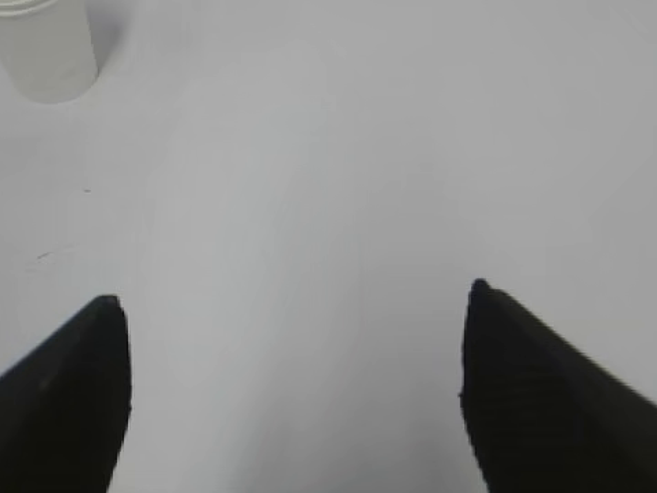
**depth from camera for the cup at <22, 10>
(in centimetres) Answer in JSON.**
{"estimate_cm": 35.6}

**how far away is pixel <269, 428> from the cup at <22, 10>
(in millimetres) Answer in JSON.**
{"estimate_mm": 257}

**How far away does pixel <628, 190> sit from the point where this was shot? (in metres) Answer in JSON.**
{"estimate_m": 0.413}

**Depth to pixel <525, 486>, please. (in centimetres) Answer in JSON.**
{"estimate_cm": 9.9}

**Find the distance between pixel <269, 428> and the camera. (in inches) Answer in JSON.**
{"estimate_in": 13.0}

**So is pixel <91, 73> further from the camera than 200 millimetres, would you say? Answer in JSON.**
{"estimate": true}

